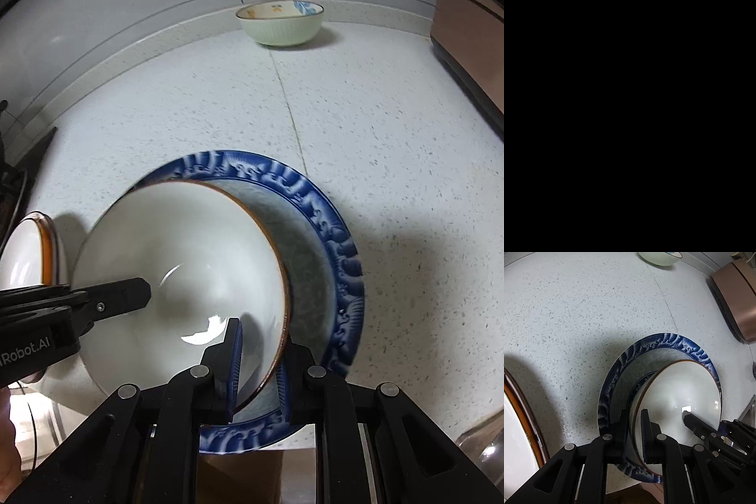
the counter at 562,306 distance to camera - 13 centimetres
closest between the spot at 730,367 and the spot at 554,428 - the spot at 554,428
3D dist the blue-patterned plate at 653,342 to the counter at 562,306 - 13 centimetres
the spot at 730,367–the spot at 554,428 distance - 38 centimetres
